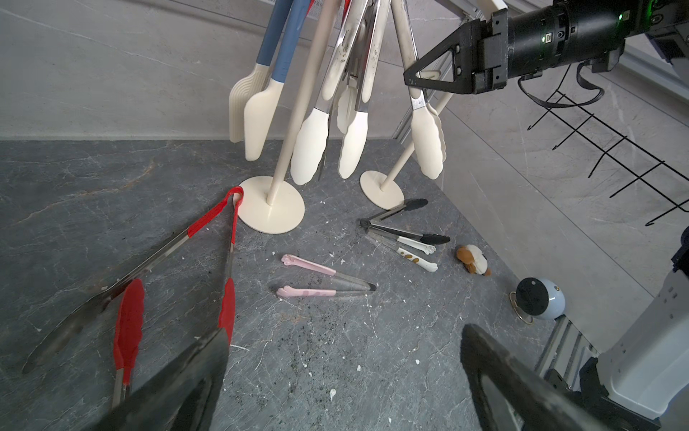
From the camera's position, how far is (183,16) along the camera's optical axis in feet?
1.280

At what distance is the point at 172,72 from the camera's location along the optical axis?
433 millimetres

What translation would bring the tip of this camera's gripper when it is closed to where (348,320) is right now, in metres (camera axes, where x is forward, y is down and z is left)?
(0.309, 0.129, -0.008)

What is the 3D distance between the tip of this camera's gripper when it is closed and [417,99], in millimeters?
291

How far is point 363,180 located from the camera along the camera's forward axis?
65.9 centimetres

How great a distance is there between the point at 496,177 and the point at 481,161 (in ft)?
0.208

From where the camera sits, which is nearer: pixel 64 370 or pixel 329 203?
pixel 64 370

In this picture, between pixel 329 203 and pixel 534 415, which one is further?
pixel 329 203

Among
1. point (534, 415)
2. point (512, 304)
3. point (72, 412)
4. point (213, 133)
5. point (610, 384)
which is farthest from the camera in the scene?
point (512, 304)

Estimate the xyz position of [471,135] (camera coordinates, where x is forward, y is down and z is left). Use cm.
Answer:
(76.8, -21.0, -40.6)

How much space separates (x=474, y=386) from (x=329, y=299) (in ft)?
1.137

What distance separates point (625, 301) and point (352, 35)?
0.819m

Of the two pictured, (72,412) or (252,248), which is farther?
(252,248)

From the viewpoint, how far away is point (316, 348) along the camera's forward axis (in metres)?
0.358

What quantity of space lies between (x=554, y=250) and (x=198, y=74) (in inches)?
36.90

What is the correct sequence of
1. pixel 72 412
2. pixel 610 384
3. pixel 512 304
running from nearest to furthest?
pixel 72 412 → pixel 610 384 → pixel 512 304

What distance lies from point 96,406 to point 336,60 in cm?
41.1

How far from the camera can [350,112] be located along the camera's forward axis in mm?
346

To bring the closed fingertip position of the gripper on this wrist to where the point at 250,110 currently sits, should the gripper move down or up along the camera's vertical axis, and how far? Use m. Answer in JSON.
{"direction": "up", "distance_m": 0.141}

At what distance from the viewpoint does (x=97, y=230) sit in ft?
1.105

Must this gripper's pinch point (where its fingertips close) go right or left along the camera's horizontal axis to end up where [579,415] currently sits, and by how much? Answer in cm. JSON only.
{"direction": "right", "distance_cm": 5.7}

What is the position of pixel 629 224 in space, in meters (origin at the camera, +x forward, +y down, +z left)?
(0.541, 0.040, -0.643)

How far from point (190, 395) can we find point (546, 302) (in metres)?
0.683

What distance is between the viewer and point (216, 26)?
421 millimetres

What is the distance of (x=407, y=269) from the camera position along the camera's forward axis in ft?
1.732

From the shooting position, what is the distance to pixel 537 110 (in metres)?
0.633

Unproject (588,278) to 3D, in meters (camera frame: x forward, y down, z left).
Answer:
(0.611, 0.172, -0.622)
